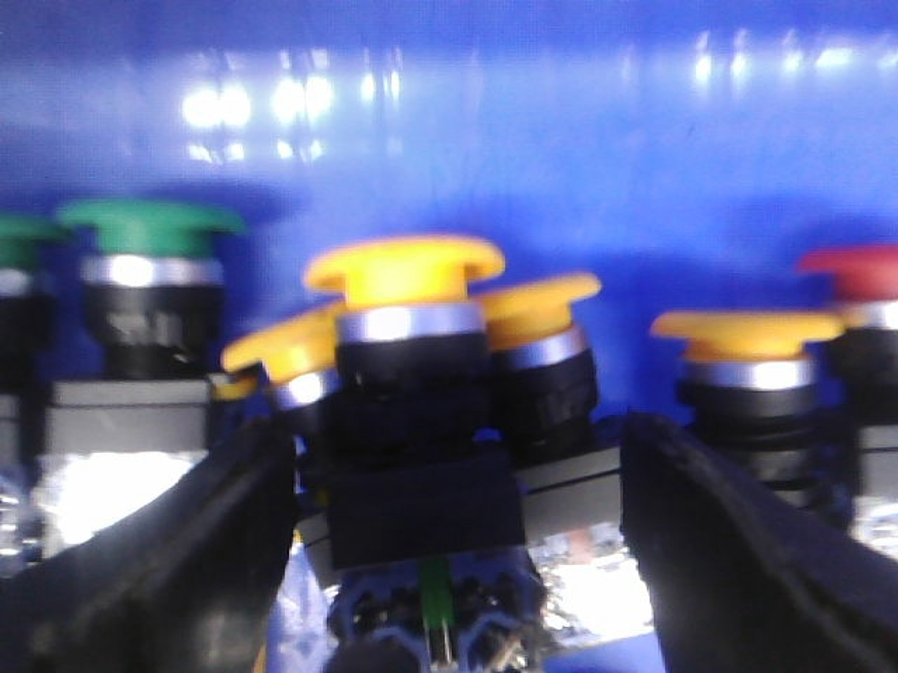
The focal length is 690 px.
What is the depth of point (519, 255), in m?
0.17
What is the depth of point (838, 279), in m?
0.15
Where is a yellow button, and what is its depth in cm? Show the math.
Location: (413, 269)
Opposite edges: (304, 279), (504, 263)
Size in pixels = √((504 − 304)² + (279 − 263)²) = 201 px
Real size ≈ 3.6 cm
Distance from the camera = focal length × real size / size in pixels = 690 × 3.6 / 201 = 12.4 cm
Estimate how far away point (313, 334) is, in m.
0.14
